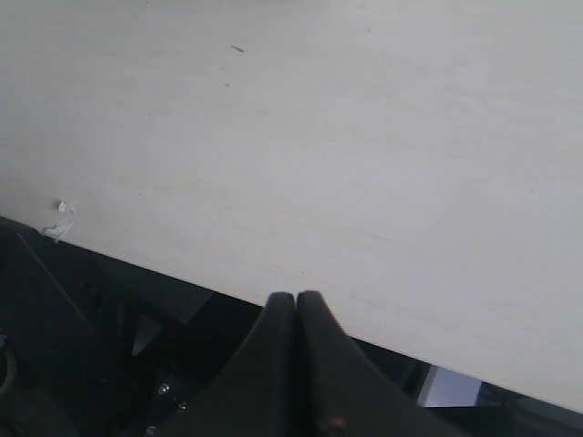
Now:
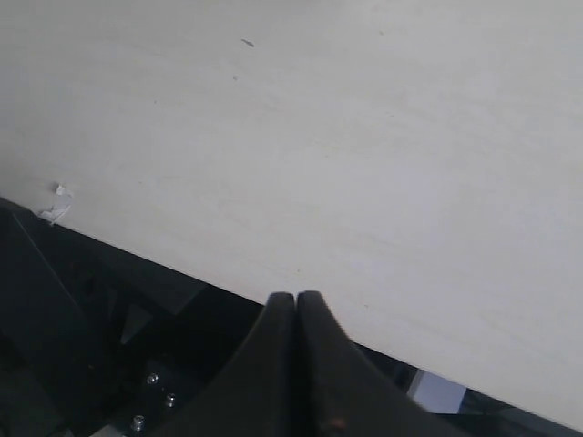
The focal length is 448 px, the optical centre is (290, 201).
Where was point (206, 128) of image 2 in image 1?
[201, 136]
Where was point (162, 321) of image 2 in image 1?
[172, 331]
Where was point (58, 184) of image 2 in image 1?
[60, 201]
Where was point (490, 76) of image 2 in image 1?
[480, 65]
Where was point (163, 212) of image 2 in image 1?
[164, 222]
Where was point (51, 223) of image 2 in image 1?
[55, 240]
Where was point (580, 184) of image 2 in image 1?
[578, 168]
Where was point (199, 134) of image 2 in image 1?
[195, 142]
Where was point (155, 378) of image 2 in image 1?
[166, 388]
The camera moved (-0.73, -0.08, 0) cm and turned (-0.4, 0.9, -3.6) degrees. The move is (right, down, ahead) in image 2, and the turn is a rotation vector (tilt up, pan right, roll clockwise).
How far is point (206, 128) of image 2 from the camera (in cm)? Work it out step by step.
In image 1: (201, 136)
Lens distortion: small
Corrected for the turn = (201, 136) rotated by (0.4, -0.9, 3.6) degrees = (198, 127)
Disparity in x = 198 - 206 = -8 px, too small to triangulate
Depth by eye ~ 41.5 cm
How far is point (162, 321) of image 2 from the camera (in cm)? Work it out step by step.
In image 1: (172, 331)
Lens distortion: small
Corrected for the turn = (172, 331) rotated by (0.4, -0.9, 3.6) degrees = (157, 320)
Disparity in x = 157 - 162 = -5 px, too small to triangulate
Depth by eye ~ 59.6 cm
